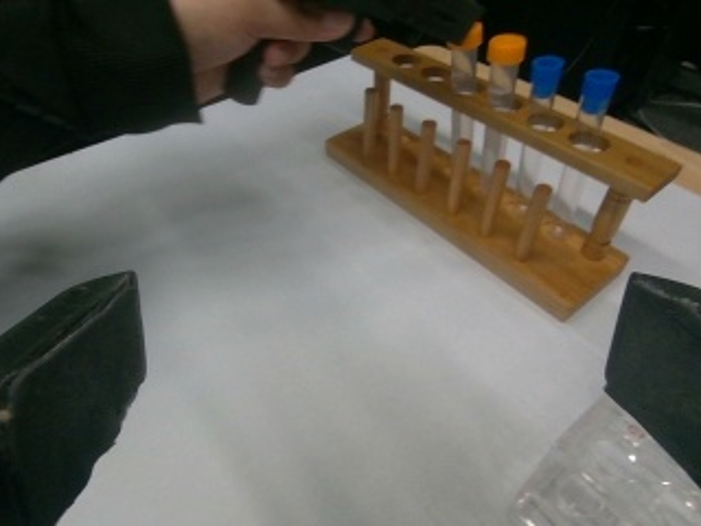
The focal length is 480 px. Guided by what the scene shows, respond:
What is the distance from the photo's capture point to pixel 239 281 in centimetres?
32.0

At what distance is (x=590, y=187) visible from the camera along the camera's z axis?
394 mm

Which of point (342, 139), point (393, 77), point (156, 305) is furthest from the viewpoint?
point (342, 139)

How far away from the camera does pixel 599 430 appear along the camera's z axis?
0.575ft

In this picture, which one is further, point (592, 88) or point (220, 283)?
point (220, 283)

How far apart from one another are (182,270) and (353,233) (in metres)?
0.125

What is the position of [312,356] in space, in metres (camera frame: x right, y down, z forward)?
(-0.023, 0.055, 0.280)

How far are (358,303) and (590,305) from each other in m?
0.146

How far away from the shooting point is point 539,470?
0.213m

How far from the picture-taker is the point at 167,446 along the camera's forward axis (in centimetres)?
24.0

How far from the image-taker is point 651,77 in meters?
1.446

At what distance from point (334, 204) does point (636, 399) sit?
308 mm

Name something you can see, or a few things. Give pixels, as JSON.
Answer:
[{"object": "rack", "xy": [507, 207]}]

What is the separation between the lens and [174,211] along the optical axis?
1.219ft

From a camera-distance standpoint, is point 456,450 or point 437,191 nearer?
point 456,450

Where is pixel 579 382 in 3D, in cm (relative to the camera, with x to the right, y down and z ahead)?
(12.6, 6.6, 27.0)

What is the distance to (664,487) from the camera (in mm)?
164

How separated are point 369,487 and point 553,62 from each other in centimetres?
25.1
